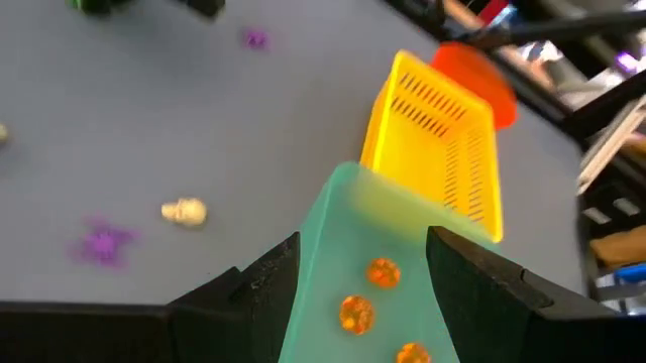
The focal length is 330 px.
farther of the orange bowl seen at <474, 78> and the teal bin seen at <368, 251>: the orange bowl
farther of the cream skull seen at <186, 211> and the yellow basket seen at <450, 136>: the yellow basket
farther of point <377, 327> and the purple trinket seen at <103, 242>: point <377, 327>
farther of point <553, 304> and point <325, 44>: point <325, 44>
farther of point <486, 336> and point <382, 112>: point <382, 112>
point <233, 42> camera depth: 0.29 m
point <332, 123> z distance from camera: 0.30 m
